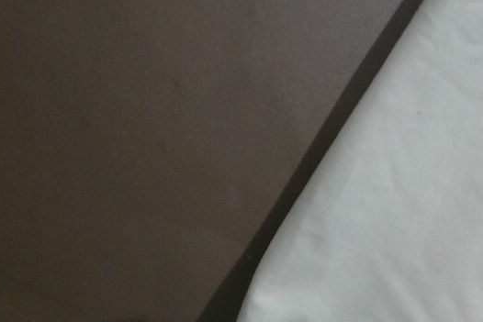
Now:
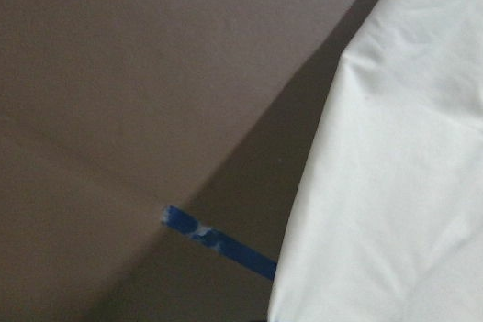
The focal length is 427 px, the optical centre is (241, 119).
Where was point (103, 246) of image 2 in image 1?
out of view
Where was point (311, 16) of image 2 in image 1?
[311, 64]
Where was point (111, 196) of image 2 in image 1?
[34, 311]
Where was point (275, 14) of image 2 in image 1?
[264, 62]
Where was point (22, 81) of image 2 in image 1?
out of view
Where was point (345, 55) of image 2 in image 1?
[357, 115]
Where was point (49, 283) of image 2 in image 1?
out of view
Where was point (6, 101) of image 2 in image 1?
out of view
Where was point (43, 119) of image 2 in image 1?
out of view
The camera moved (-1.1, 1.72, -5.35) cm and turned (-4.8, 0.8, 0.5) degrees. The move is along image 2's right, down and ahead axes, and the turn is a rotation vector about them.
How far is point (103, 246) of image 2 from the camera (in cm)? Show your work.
Match in image 1: out of view, so can't triangulate
Estimated depth ≈ 20.7 cm
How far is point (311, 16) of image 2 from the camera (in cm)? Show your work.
Match in image 1: (311, 64)
Lens distortion: small
Without the rotation = (311, 64) rotated by (4.8, -0.8, -0.5) degrees = (305, 27)
Parallax in y = 27 - 16 = 11 px
Pixels from centre = 27 - 119 = -92 px
Depth = (focal length · move down - pixels from centre · move ahead) / parallax = (427 · 1.72 - (-92) · (-5.35)) / 11 = (734.44 - 492.2) / 11 = 242.24 / 11 = 22.0 cm
